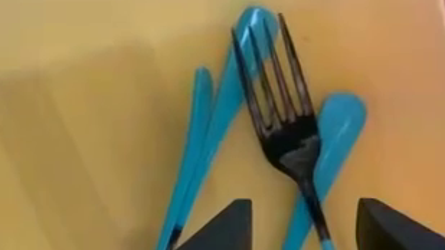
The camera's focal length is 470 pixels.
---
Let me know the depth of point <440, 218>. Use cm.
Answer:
20.1
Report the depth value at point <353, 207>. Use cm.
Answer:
20.0
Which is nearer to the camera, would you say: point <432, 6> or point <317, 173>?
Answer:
point <432, 6>
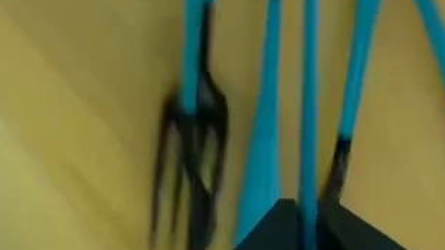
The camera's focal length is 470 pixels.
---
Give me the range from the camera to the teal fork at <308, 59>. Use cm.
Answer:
15.2
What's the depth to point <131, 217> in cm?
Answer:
16.4
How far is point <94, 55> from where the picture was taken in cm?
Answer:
15.3
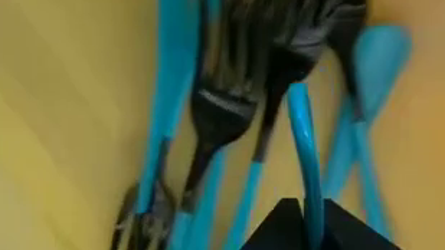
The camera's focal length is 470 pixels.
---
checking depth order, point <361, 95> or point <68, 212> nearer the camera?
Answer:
point <361, 95>
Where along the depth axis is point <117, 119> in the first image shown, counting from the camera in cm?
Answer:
19.9
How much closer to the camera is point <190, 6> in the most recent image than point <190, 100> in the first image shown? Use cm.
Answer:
3.2
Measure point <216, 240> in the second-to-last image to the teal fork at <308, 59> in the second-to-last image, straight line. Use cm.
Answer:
7.0
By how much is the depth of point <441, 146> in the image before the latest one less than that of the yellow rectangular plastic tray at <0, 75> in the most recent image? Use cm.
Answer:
2.7
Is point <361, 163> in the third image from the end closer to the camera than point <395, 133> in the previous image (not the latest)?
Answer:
No
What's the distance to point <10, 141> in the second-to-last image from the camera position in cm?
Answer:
15.9
